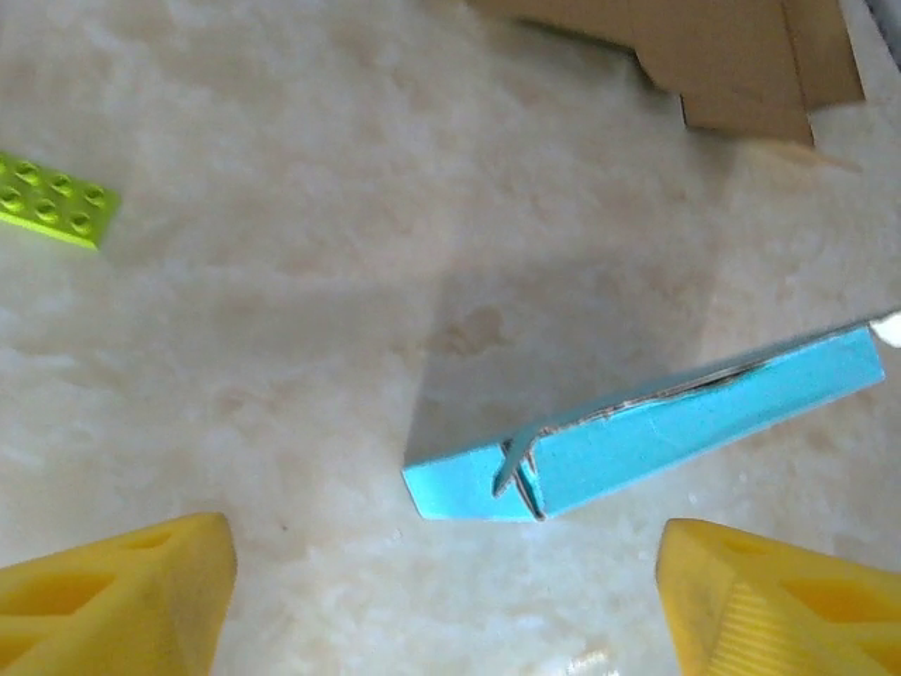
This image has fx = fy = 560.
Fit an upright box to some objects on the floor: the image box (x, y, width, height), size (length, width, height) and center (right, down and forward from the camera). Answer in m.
blue cardboard box: [404, 314, 483, 207]; [0.197, 0.031, 0.136]; [0.086, 0.045, 0.275] m

